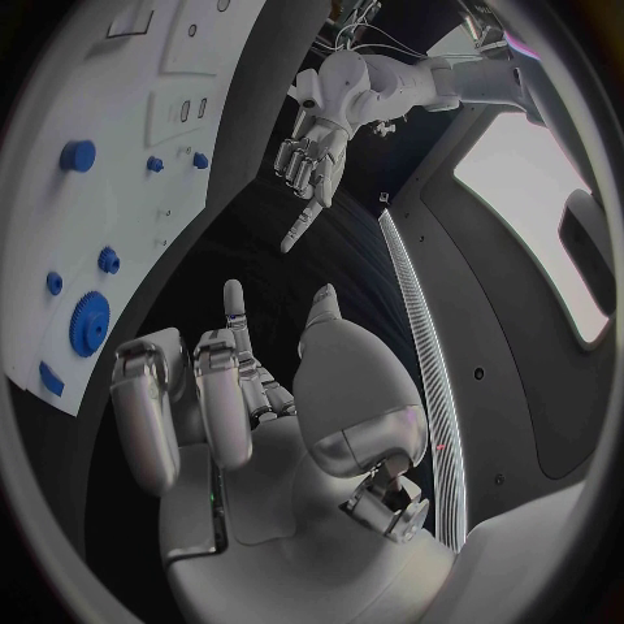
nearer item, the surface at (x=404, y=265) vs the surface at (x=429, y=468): the surface at (x=429, y=468)
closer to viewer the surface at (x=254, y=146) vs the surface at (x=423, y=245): the surface at (x=254, y=146)
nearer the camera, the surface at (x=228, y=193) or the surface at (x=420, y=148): the surface at (x=228, y=193)
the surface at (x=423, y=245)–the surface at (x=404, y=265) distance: 32.6 centimetres
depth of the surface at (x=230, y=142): 30.0 centimetres
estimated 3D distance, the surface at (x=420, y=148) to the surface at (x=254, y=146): 341.5 centimetres
